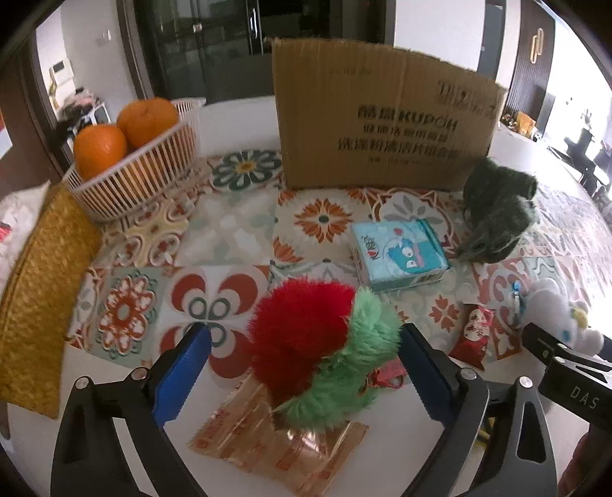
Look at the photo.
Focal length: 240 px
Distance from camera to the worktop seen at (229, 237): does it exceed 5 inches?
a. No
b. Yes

b

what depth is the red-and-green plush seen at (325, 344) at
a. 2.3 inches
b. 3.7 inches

b

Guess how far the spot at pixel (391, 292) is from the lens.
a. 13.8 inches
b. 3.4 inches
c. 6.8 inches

c

